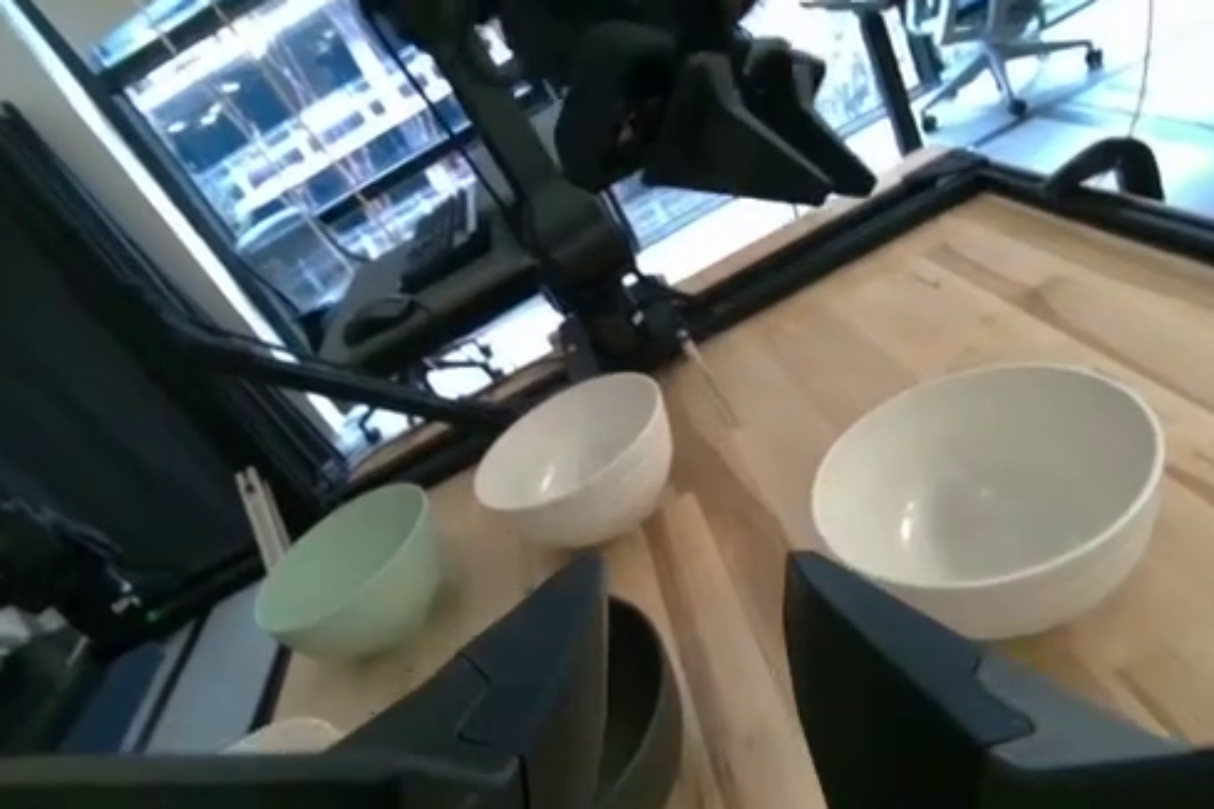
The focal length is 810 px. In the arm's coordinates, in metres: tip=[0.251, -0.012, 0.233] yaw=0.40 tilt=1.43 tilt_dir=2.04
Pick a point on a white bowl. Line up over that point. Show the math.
White bowl: pixel (986, 487)
Spot straight below the gripper: below the picture
Gap right in the picture ≈ 0.095 m
Gap up in the picture ≈ 0.290 m
Picture right, in the arm's axes = (cos(yaw), sin(yaw)) = (cos(0.40), sin(0.40)) = (0.921, 0.389)
Picture up, in the arm's axes = (-sin(yaw), cos(yaw)) = (-0.389, 0.921)
Move = gap right × picture right + gap up × picture up = 0.095 × (0.921, 0.389) + 0.290 × (-0.389, 0.921) = (-0.025, 0.304) m
New position = tip + move = (0.251, -0.012) + (-0.025, 0.304) = (0.226, 0.292) m
Length of the move = √((-0.025)² + 0.304²) = 0.305 m
Lined up before the move (within 0.02 m)? 0.305 ≥ 0.02, so no
